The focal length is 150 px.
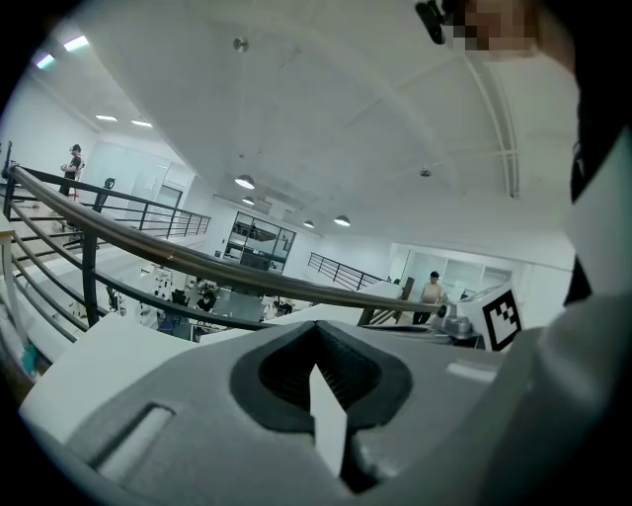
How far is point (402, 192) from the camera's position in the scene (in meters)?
3.610

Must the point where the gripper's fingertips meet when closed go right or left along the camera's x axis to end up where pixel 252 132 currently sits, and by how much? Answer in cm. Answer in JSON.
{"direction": "left", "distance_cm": 162.9}

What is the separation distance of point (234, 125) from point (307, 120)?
1.879 m

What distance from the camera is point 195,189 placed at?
4044mm

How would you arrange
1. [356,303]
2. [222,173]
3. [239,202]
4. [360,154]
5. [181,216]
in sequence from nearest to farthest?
1. [356,303]
2. [360,154]
3. [181,216]
4. [222,173]
5. [239,202]

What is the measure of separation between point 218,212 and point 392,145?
736.3cm

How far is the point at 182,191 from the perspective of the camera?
11.871ft

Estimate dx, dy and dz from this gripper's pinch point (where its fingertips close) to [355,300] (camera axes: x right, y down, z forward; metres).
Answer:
(0.190, 0.200, 0.620)

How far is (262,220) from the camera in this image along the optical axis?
6946 mm

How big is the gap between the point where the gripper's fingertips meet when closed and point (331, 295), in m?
0.574

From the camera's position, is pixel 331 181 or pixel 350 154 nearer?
pixel 350 154

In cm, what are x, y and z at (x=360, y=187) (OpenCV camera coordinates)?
(136.7, -197.1, 426.0)

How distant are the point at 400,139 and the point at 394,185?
1.374 meters

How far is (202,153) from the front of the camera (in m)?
2.909

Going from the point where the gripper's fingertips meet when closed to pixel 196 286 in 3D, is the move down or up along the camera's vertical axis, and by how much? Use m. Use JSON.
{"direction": "down", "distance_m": 1.609}

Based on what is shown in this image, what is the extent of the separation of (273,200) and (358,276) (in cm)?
486.0

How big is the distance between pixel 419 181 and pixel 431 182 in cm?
28.5

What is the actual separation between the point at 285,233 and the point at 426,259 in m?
6.364

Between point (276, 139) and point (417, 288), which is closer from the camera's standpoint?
point (276, 139)

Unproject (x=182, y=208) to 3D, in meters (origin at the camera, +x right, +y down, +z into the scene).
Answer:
(-4.227, -1.376, 3.676)

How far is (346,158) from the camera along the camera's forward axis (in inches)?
135.08

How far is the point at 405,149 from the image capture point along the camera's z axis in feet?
8.131

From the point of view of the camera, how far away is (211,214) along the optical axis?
619.4 cm

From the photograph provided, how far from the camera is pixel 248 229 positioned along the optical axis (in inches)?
269.31

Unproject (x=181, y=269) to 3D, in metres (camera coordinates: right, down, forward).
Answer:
(-0.460, 0.061, 0.405)

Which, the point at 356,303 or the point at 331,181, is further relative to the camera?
the point at 331,181

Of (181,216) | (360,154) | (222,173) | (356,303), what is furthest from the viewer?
(222,173)
